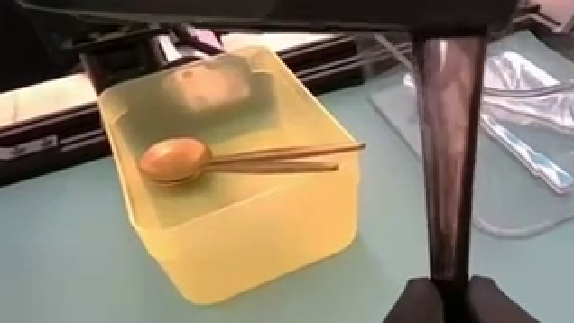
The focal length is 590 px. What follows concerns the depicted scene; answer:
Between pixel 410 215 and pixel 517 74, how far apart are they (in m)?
0.197

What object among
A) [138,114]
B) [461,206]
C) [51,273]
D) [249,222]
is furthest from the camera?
[138,114]

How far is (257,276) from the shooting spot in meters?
0.345

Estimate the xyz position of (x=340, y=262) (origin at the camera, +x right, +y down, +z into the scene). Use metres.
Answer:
(0.032, 0.061, 0.353)

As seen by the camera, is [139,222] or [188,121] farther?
[188,121]

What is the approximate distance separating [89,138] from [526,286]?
365 millimetres

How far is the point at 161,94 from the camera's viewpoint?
18.56 inches

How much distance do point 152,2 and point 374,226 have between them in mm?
283

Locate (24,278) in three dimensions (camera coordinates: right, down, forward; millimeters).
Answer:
(-164, 76, 402)

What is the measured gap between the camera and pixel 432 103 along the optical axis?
0.098m

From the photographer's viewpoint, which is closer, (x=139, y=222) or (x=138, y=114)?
(x=139, y=222)

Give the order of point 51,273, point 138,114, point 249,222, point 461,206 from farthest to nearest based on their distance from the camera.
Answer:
point 138,114, point 51,273, point 249,222, point 461,206

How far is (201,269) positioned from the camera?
1.075 feet

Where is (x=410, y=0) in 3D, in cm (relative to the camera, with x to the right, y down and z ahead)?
(2.1, -2.7, 9.9)

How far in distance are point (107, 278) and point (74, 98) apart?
0.874ft

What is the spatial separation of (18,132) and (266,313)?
0.301 m

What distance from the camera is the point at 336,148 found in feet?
1.089

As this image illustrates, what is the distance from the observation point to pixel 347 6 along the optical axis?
0.334 ft

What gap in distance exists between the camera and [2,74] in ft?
5.234

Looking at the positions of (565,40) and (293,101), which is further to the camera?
(565,40)

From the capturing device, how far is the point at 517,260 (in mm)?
322

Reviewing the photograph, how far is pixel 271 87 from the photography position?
472mm

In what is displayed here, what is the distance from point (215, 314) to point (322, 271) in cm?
6.6
